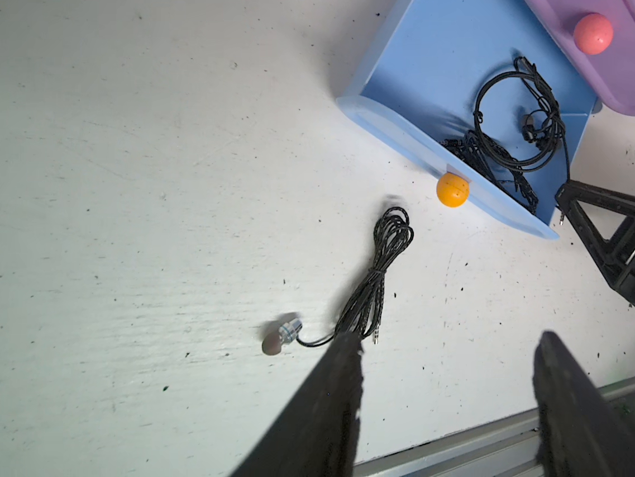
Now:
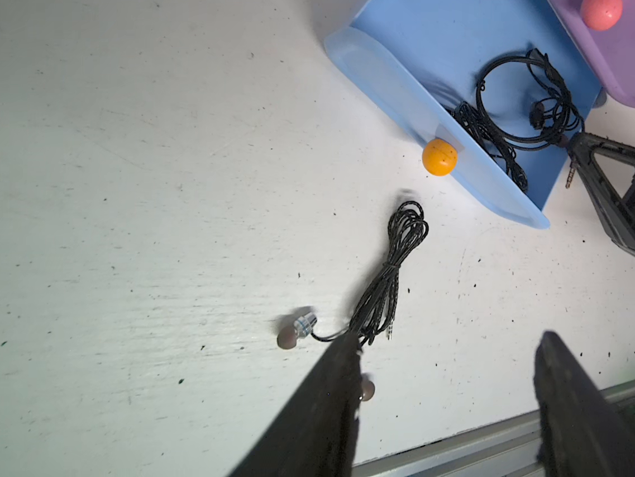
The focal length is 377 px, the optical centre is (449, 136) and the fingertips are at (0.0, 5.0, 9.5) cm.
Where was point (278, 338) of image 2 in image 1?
[264, 344]
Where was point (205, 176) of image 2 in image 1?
[189, 185]
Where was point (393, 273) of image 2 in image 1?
[378, 278]
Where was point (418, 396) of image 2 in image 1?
[405, 399]
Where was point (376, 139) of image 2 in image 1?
[363, 147]
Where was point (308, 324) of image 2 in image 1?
[293, 329]
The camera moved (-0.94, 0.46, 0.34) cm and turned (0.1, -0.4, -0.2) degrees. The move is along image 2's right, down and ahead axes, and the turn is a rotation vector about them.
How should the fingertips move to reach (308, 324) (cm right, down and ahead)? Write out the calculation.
In image 1: (293, 329)
Lens distortion: small
Without the rotation = (293, 329) rotated by (-0.1, 0.4, 0.2) degrees = (295, 329)
Parallax in x = 295 − 308 = -13 px
Pixels from centre = 295 − 449 = -154 px
Depth = (focal length × move right − pixels from centre × move ahead) / parallax = (377 × (-0.94) − (-154) × 0.34) / (-13) = (-354.38 − (-52.36)) / (-13) = -302.02 / (-13) = 23.2 cm
Right of the camera ≈ -8.7 cm
Down from the camera ≈ 10.8 cm
From the fingertips = (right, down, depth) − fingertips = (-8.7, 10.8, 23.2) − (0.0, 5.0, 9.5) = (-8.7, 5.8, 13.7) cm
Between the fingers? no
